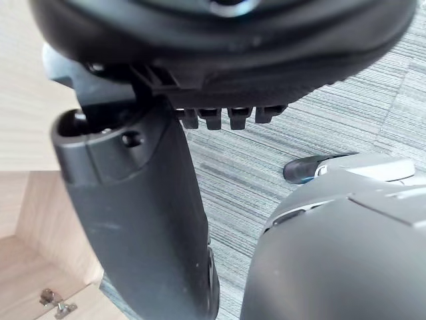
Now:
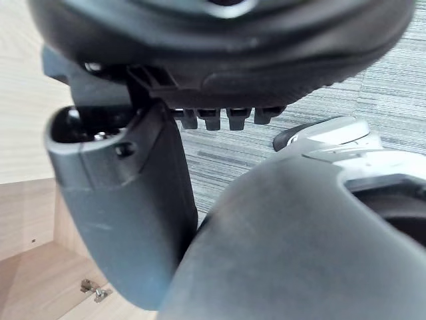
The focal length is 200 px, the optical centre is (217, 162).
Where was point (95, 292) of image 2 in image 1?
[57, 306]
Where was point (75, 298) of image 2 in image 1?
[33, 311]
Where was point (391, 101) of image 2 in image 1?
[406, 150]
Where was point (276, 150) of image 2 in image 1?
[285, 177]
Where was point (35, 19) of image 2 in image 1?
on the gripper
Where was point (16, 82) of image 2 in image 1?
[19, 50]
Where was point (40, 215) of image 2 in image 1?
[5, 204]
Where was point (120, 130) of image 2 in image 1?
moved
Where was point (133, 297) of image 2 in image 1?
moved
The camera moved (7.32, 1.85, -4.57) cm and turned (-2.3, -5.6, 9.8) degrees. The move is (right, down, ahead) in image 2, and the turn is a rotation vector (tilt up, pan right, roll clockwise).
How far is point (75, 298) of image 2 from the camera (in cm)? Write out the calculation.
Match in image 1: (33, 311)
Lens distortion: too large to triangulate
Depth by eye: about 58.8 cm
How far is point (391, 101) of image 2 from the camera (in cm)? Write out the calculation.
Match in image 1: (406, 150)
Lens distortion: small
With the camera's turn undone = (406, 150) rotated by (2.3, 5.6, -9.8) degrees = (442, 103)
Disparity in x = 442 - 391 = 51 px
Pixels from centre = 442 - 217 = 225 px
Depth = (focal length * move right - pixels from centre * move ahead) / disparity = (200 * 7.32 - 225 * (-4.57)) / 51 = (1464 - (-1028.25)) / 51 = 2492.25 / 51 = 48.9 cm
